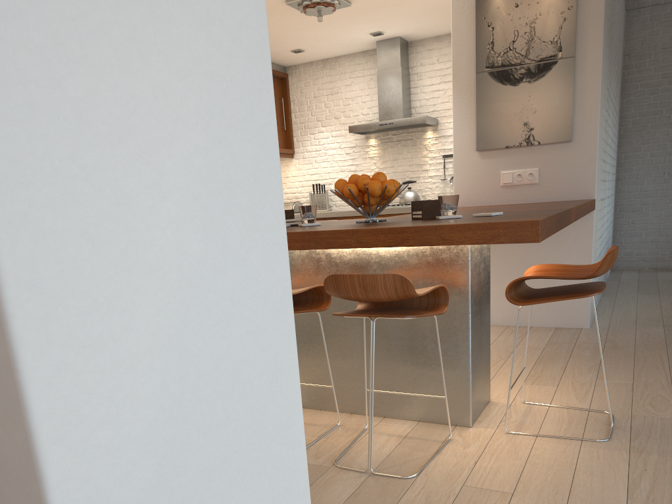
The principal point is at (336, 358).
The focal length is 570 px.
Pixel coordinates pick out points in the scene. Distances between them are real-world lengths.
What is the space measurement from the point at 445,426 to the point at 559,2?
119 inches

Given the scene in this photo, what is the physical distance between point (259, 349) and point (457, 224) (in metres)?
1.35

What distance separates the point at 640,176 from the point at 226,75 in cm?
720

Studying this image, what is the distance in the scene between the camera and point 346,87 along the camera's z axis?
7334 millimetres

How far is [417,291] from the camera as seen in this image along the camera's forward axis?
2182mm

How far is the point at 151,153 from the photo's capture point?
0.60 metres

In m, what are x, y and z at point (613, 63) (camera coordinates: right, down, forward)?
(2.34, -2.49, 4.83)

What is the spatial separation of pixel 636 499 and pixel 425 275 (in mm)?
1181

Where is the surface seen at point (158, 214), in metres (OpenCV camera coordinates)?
(-0.19, -0.16, 0.62)

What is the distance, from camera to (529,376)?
3.22 meters

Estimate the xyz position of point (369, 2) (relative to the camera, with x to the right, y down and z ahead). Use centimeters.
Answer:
(31, -335, 538)

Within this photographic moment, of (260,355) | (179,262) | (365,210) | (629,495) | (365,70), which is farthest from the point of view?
(365,70)

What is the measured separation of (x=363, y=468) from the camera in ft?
7.41

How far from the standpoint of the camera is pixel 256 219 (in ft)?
2.54

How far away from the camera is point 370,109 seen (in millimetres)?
7269

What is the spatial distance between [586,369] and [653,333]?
1029 mm

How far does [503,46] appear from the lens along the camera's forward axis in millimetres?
3949

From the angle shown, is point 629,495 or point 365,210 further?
point 365,210

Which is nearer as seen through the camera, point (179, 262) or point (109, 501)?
point (109, 501)

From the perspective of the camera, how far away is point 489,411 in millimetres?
2754

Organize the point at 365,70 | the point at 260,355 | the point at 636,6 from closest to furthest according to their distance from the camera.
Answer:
the point at 260,355 < the point at 636,6 < the point at 365,70

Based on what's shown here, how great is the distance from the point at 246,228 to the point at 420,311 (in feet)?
5.01

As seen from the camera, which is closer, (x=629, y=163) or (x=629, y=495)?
(x=629, y=495)
